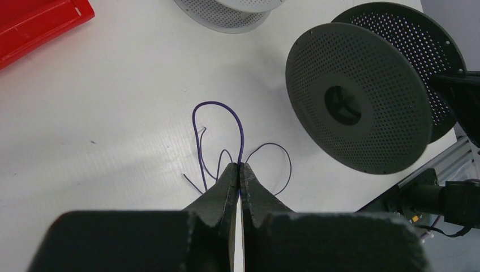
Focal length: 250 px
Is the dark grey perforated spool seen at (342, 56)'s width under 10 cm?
no
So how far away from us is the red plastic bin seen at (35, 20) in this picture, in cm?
24.5 cm
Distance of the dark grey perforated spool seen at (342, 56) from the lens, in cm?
26.3 cm
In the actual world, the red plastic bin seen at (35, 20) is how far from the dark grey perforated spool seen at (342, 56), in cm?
31.8 cm
